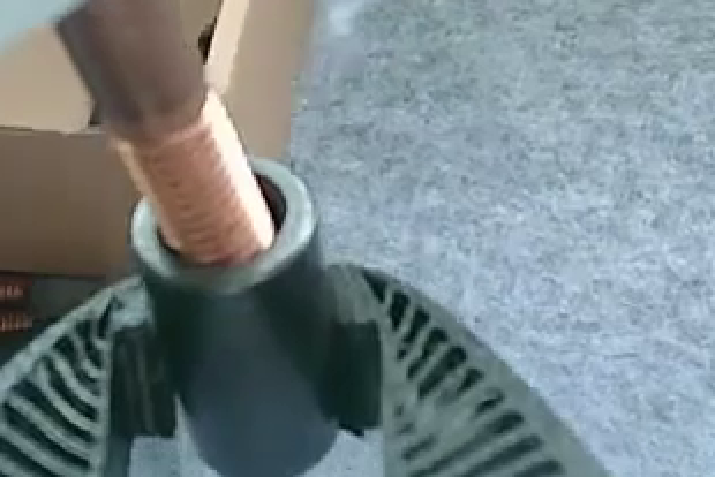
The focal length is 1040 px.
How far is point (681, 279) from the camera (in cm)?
25.4
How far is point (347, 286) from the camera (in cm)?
12.0
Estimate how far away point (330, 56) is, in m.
0.308
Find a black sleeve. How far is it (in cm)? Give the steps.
Location: (238, 344)
Opposite edges: (161, 363), (335, 294)
Apparent size = sqrt((335 - 161)^2 + (363 - 294)^2) = 187 px
True size: about 2.0 cm
Distance from the camera = focal length * true size / apparent size = 1040 * 2.0 / 187 = 11.1 cm
